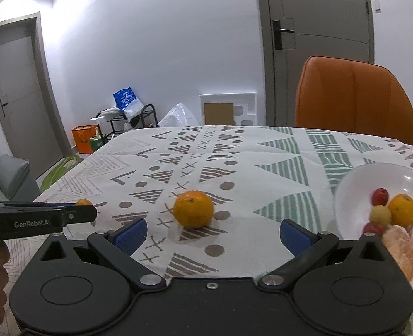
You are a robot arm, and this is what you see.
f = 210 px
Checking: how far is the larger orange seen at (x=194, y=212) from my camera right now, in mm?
around 204 mm

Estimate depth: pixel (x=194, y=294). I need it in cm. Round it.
around 5 cm

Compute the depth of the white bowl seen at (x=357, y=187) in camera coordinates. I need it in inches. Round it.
around 8 in

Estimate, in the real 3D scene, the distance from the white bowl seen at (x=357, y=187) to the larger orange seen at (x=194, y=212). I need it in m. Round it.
around 0.19 m

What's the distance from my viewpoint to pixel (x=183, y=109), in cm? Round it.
around 159 cm

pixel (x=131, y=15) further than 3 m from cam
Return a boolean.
false

